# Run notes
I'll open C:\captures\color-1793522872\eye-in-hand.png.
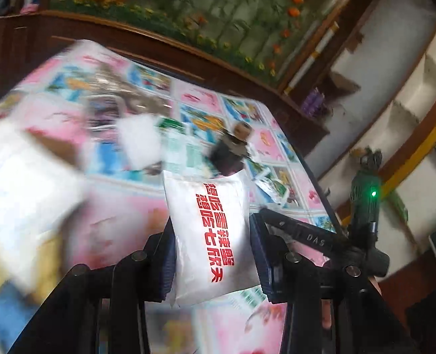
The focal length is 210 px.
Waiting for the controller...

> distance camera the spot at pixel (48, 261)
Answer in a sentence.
That's 4.3 in.
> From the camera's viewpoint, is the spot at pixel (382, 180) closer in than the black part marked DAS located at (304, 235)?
no
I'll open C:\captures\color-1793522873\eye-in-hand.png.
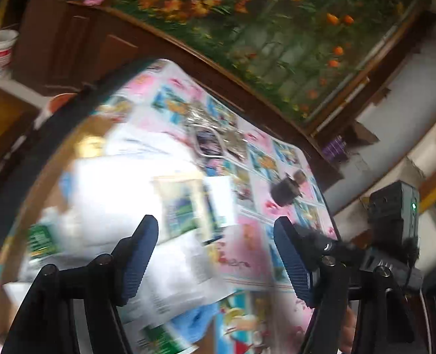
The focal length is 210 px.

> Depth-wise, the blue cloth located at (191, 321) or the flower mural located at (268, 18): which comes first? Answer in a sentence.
The blue cloth sits closer.
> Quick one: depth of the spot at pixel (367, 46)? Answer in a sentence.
I'd estimate 42.0 in.
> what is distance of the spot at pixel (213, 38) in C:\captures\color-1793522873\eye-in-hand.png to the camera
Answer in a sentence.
I'd say 44.7 in.
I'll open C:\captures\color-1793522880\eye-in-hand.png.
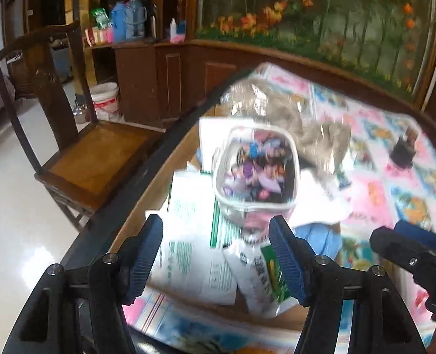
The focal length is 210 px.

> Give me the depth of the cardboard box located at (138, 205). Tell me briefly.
Looks like 7.6 in.
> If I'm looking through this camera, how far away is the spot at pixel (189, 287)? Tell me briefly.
6.4 in or so.
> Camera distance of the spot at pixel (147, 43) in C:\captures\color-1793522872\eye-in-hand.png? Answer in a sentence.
Its depth is about 38.4 in.
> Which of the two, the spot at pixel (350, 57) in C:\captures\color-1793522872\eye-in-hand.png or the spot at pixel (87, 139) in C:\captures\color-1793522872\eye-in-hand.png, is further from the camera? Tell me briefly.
The spot at pixel (350, 57) in C:\captures\color-1793522872\eye-in-hand.png.
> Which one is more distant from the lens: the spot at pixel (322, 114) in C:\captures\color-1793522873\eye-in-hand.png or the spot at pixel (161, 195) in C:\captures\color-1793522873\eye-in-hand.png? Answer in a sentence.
The more distant is the spot at pixel (322, 114) in C:\captures\color-1793522873\eye-in-hand.png.
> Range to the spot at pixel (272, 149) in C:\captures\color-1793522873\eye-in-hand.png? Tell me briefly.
Roughly 28.5 in from the viewpoint.
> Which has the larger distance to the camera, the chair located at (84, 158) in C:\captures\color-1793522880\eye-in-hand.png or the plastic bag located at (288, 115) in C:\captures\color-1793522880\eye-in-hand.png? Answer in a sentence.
The chair is further.
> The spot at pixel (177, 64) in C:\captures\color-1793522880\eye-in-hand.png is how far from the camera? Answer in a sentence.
The camera is 52.7 in from the spot at pixel (177, 64) in C:\captures\color-1793522880\eye-in-hand.png.
